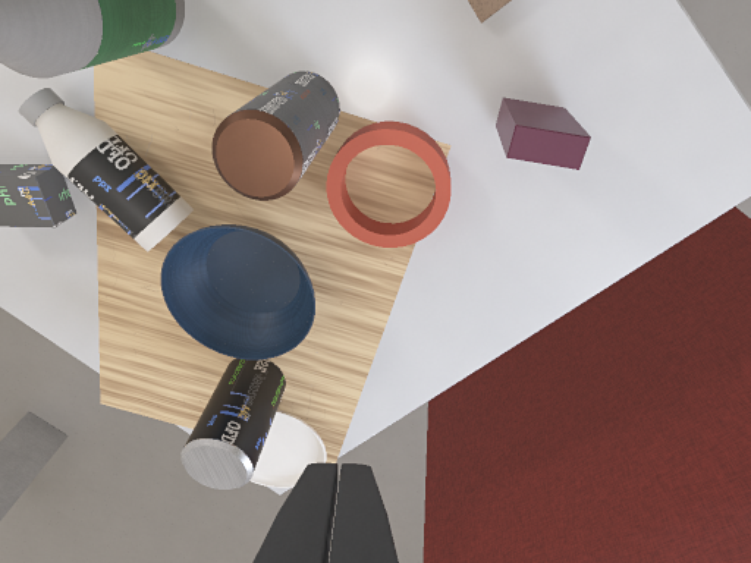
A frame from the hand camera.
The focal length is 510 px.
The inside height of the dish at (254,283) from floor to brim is 4.3cm.
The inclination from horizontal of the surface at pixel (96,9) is 90 deg.
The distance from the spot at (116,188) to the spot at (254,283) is 14.5cm.
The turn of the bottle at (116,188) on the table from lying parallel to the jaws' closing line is 50 deg.
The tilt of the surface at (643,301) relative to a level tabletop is 90 deg.
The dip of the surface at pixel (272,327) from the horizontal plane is 58 deg.
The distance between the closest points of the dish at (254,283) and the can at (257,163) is 7.0cm.
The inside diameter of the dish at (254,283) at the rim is 13.5cm.
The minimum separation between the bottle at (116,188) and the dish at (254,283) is 0.9cm.
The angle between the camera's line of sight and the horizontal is 58 deg.
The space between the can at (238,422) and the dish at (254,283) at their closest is 3.2cm.
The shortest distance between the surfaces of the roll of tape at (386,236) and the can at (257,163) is 1.3cm.
